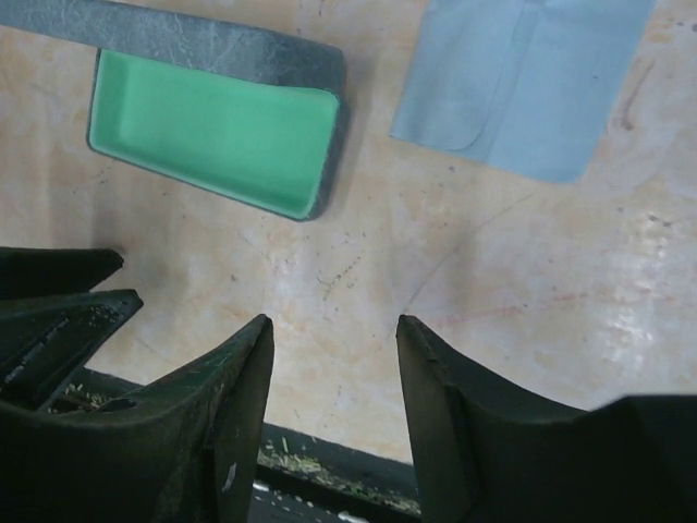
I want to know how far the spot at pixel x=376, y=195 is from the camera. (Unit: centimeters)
Roughly 21.7cm from the viewpoint.

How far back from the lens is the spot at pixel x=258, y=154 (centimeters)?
It's about 23.7cm away.

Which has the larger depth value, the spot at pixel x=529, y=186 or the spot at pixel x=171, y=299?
I think the spot at pixel x=171, y=299.

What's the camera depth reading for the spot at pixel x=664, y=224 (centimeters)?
About 17.5cm from the camera.

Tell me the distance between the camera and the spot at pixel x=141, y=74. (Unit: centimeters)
25.9cm or so.

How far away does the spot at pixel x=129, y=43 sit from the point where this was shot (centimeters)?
About 15.8cm.

